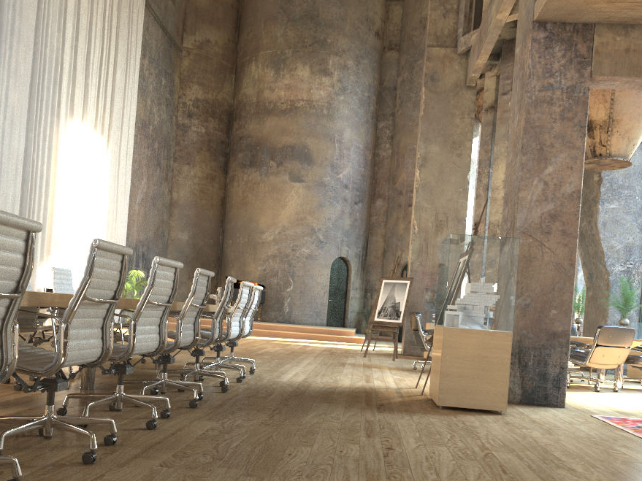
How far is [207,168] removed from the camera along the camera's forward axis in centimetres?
2176

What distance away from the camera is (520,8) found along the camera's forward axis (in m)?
7.47

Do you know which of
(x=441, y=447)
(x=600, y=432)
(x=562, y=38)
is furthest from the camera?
(x=562, y=38)

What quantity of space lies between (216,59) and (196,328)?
18.6 m

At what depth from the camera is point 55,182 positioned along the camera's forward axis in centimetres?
1287

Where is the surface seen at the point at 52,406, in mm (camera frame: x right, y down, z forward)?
(-1288, 796, 2979)

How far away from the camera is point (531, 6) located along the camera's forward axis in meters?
6.90

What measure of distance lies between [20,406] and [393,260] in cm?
1774

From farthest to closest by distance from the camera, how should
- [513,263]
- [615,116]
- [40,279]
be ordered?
[513,263], [40,279], [615,116]

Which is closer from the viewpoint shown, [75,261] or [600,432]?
[600,432]

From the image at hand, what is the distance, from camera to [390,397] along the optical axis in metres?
6.09

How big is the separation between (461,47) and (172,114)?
33.9 ft

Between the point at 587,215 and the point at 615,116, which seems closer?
the point at 615,116

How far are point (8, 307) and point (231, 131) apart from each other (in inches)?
812

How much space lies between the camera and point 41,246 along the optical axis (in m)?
12.4

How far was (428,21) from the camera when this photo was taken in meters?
14.2

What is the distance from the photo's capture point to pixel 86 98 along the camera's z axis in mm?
14176

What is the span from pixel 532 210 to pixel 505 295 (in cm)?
4842

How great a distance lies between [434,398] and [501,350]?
737 millimetres

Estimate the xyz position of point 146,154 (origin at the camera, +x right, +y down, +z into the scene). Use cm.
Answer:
(-498, -244, 1855)

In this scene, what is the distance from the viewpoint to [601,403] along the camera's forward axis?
23.2 feet

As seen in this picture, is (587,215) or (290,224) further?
(290,224)

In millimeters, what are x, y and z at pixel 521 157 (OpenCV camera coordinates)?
(2019, -825, 6664)
